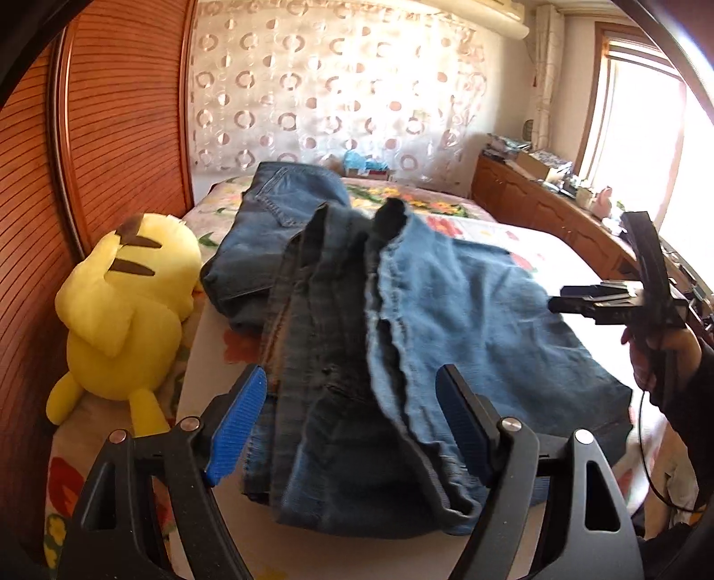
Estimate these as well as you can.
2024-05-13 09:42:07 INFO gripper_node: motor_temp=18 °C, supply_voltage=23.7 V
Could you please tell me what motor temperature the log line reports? The log line reports a motor temperature of 18 °C.
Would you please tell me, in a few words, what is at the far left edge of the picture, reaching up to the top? Reddish-brown wooden panels
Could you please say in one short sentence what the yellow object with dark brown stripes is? It is a plush toy.
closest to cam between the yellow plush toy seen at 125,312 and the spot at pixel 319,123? The yellow plush toy seen at 125,312
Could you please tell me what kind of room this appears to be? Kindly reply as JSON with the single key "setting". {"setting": "bedroom"}
